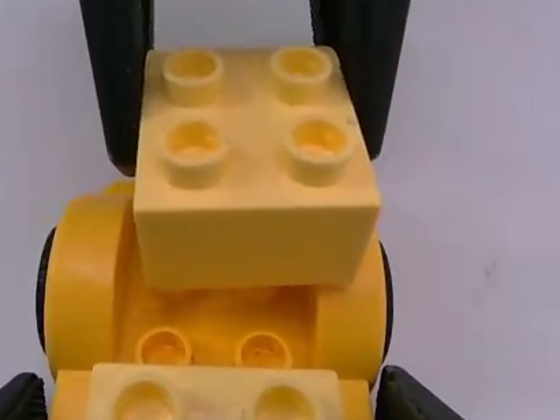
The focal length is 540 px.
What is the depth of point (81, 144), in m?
0.149
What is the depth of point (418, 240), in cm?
13.5
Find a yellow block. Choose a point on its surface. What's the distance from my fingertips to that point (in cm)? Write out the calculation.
Where the fingertips would meet: pixel (207, 402), depth ~ 9.5 cm
Yellow block: pixel (256, 245), depth ~ 7.2 cm
Forward = object depth - fingertip depth = 7.2 - 9.5 = -2.3 cm
Right of the fingertips ~ 0.6 cm
Down from the fingertips ~ -3.0 cm
Total distance = sqrt(forward**2 + right**2 + down**2) = sqrt((-2.3)**2 + 0.6**2 + (-3.0)**2) = 3.8 cm
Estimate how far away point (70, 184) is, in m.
0.141
